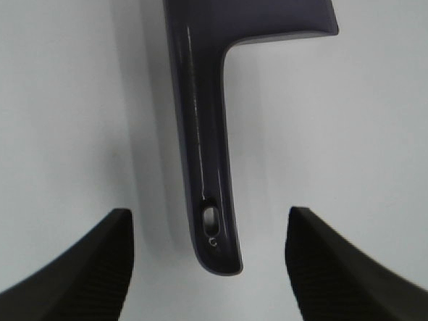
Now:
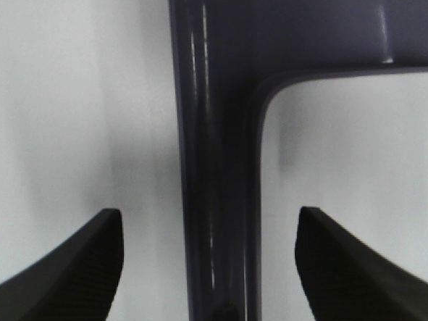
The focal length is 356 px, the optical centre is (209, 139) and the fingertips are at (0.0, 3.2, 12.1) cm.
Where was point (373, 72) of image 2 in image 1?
[280, 38]
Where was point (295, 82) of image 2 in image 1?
[236, 46]
